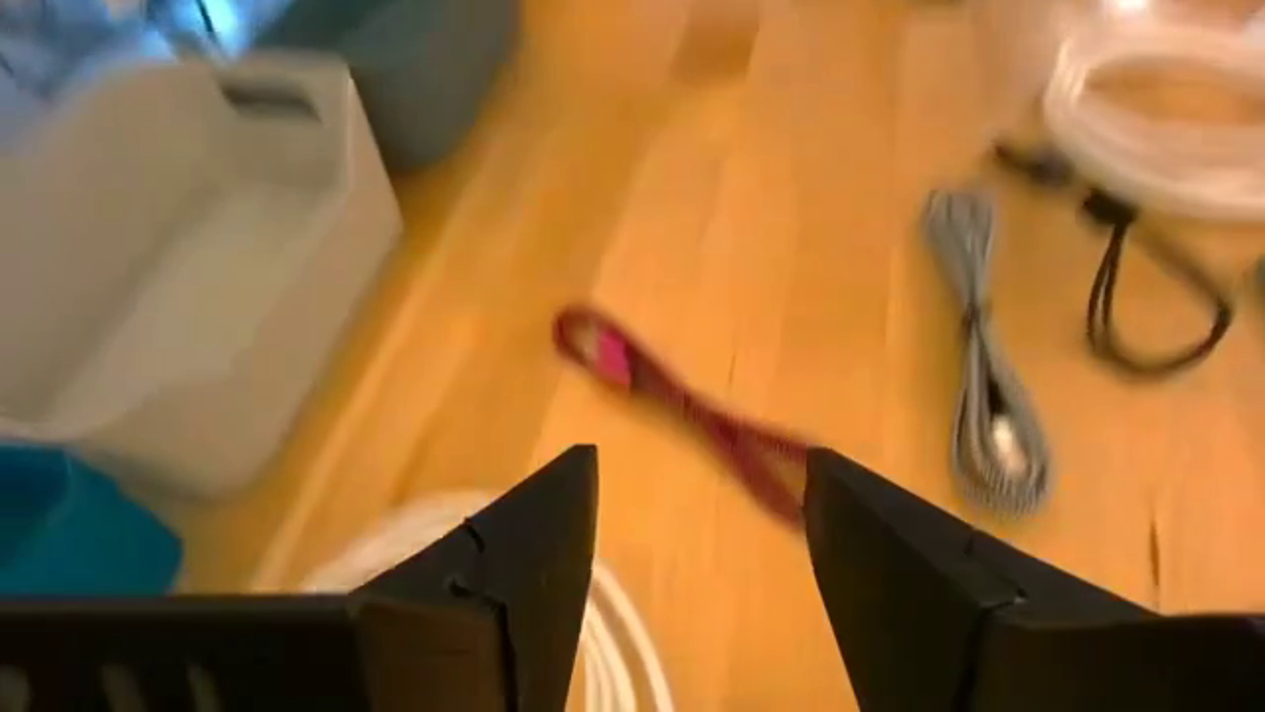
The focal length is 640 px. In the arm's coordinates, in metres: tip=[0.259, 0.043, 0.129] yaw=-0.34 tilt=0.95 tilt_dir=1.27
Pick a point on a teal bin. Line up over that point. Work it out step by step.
Teal bin: pixel (423, 50)
Going straight down, the gripper lands at: (692, 640)
Gap right in the image: about -0.119 m
Gap up in the image: about 0.254 m
Image right, in the arm's axes = (cos(yaw), sin(yaw)) = (cos(-0.34), sin(-0.34)) = (0.943, -0.333)
Image up, in the arm's axes = (-sin(yaw), cos(yaw)) = (0.333, 0.943)
Move = gap right * image right + gap up * image up = -0.119 * (0.943, -0.333) + 0.254 * (0.333, 0.943) = (-0.028, 0.279) m
Goal = tip + move = (0.259, 0.043) + (-0.028, 0.279) = (0.231, 0.322) m
Length of the move = sqrt((-0.028)^2 + 0.279^2) = 0.280 m
Already lined up (within 0.02 m)? 0.280 >= 0.02, so no
